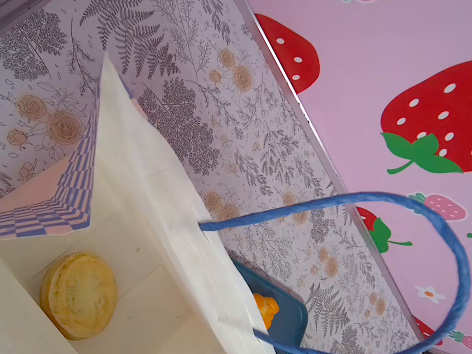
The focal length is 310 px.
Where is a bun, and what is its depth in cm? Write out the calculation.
Pixel: (78, 295)
Endpoints: (54, 262), (107, 325)
Size in pixels = √((107 − 54)² + (325 − 262)²) = 82 px
Physical size ≈ 9.2 cm
Depth = focal length × physical size ÷ size in pixels = 310 × 9.2 ÷ 82 = 34.8 cm
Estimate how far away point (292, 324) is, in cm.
57.2
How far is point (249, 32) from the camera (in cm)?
51.3
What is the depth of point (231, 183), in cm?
50.6
